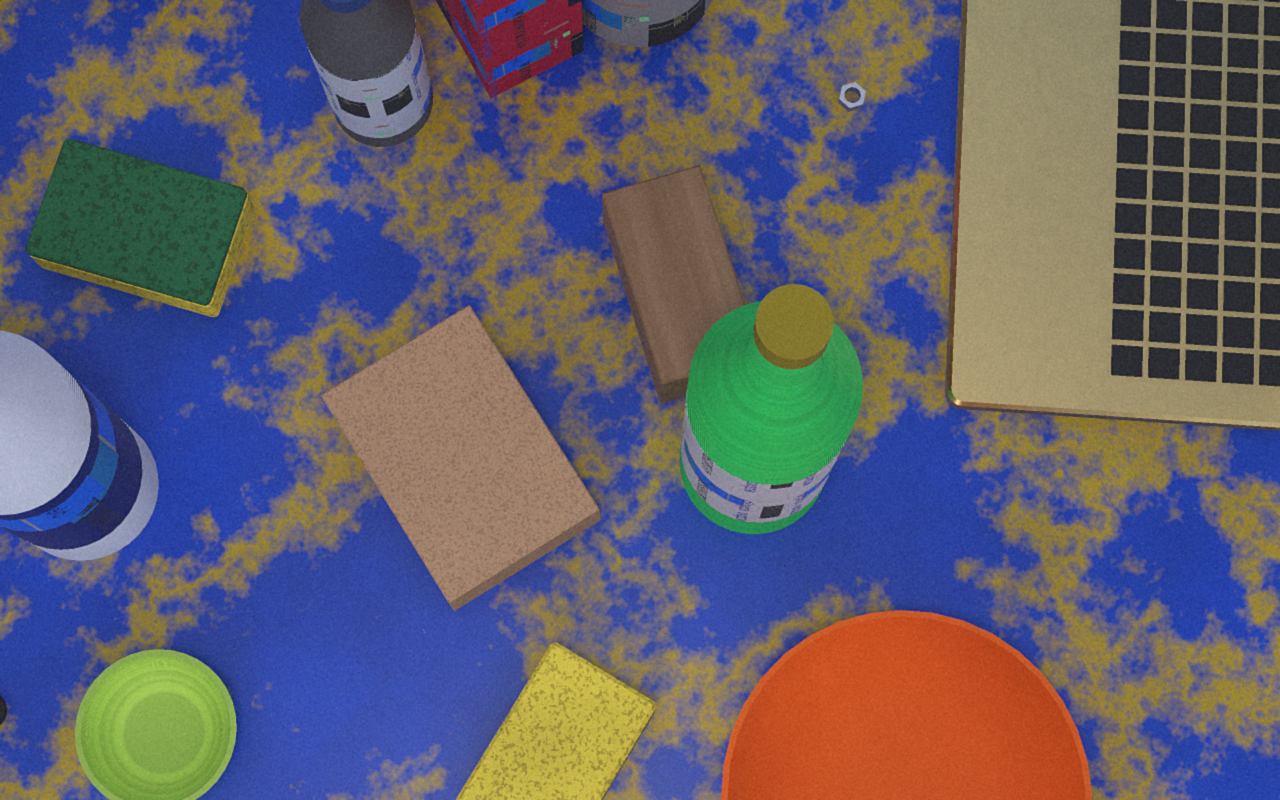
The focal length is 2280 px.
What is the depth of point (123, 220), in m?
1.166
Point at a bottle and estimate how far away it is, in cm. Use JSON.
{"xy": [768, 410], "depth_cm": 94.8}
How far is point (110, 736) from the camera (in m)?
1.136
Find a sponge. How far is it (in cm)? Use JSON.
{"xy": [140, 227], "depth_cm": 116.5}
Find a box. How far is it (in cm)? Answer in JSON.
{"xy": [462, 457], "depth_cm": 113.6}
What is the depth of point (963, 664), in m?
1.131
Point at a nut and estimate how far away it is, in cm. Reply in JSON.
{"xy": [855, 89], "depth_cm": 121.0}
